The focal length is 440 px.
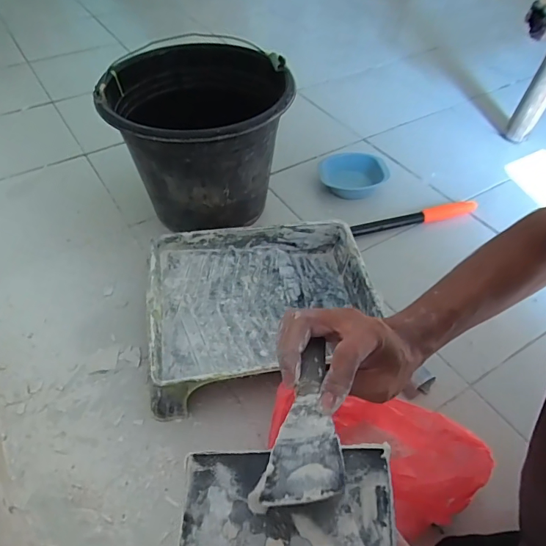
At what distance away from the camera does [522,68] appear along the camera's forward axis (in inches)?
51.33

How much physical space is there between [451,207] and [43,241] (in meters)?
0.804

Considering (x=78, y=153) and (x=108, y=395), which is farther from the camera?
(x=78, y=153)

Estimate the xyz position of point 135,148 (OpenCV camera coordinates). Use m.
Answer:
(-0.217, -0.197, 0.703)

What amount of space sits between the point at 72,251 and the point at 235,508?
698 millimetres

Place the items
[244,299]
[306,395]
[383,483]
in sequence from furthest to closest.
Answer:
[244,299] > [306,395] > [383,483]

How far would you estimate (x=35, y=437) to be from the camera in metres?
0.599

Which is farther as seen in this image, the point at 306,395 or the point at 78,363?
the point at 78,363

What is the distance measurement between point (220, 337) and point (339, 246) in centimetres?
28.1

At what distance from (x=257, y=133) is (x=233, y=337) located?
31.9cm

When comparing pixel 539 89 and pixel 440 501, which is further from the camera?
pixel 539 89

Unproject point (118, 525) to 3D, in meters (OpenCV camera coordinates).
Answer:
(-0.184, 0.300, 0.529)

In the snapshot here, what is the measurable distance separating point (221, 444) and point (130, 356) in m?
0.202

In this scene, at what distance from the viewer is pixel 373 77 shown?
1.377 metres

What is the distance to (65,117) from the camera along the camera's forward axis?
114.6 centimetres

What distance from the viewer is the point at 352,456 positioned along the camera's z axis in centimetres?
26.3

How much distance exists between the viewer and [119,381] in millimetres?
654

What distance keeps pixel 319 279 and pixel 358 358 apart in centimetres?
48.4

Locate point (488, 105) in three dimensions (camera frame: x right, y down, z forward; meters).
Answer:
(0.617, -0.481, 1.275)

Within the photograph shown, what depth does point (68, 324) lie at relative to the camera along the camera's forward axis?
2.378 ft

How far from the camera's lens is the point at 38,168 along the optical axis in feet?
3.273

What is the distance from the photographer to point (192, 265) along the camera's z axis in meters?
0.749

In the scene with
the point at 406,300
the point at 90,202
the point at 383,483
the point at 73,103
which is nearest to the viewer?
the point at 383,483
